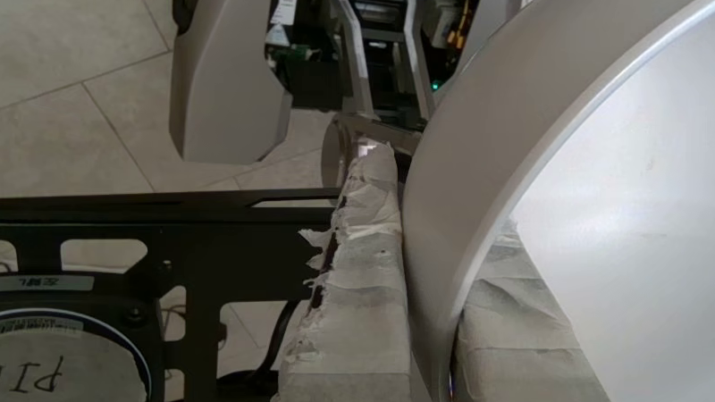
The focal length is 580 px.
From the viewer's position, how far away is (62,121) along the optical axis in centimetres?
116.7

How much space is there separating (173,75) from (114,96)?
29.9 cm

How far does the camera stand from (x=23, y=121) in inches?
45.30

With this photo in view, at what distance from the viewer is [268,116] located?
97.1cm

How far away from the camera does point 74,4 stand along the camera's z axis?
103.0 cm

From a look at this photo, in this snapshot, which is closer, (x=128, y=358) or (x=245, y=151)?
(x=128, y=358)

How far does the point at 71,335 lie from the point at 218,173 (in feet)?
3.656

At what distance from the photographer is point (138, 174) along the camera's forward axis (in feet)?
4.209

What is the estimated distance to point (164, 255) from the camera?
0.856 feet

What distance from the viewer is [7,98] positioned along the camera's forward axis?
111.5 cm

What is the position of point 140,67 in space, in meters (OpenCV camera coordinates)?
(-0.417, -0.258, 1.128)

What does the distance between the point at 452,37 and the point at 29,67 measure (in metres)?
0.776

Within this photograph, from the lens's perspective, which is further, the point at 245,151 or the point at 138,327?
the point at 245,151

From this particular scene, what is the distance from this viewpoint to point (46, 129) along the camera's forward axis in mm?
1171

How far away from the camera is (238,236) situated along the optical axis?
26.6cm

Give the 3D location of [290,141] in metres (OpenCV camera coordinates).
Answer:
(-0.149, -0.132, 1.294)

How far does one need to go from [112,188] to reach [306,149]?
433 mm

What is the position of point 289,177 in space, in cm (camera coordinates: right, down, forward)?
(-15.7, -5.5, 135.1)

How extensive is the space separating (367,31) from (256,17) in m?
0.167

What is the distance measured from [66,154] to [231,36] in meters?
0.568
